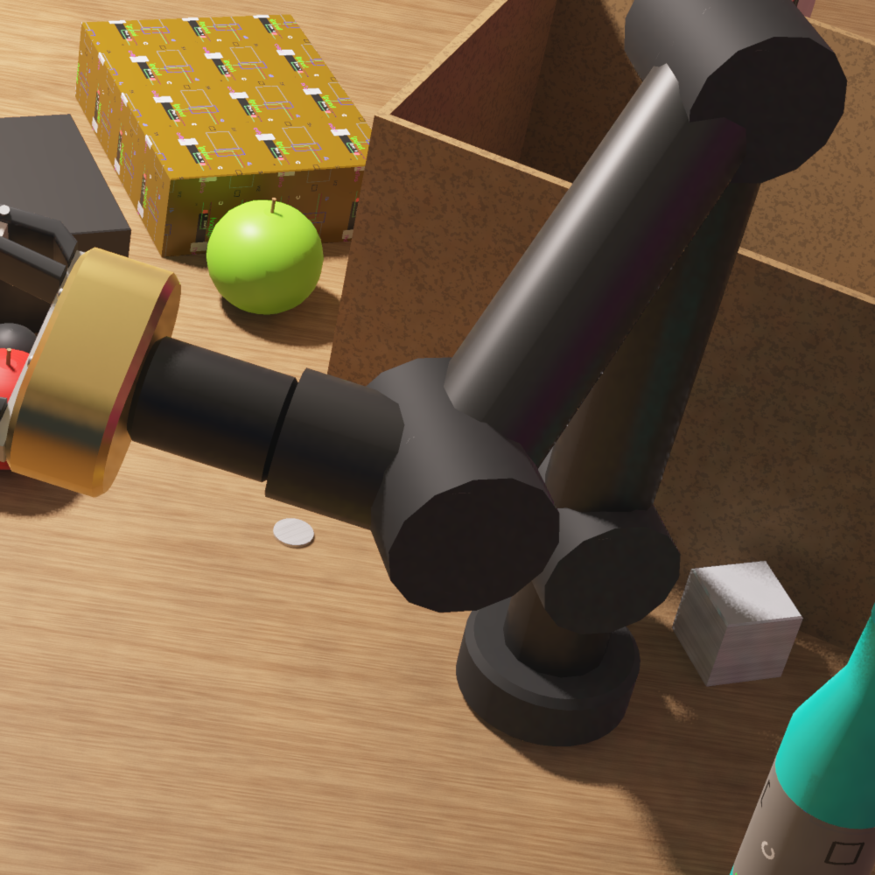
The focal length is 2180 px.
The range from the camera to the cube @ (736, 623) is 1.18 meters.
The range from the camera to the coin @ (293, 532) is 1.24 meters.
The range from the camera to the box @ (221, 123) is 1.46 meters.
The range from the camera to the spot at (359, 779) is 1.10 meters.
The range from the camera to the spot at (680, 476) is 1.23 meters.
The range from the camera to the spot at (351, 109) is 1.51 meters.
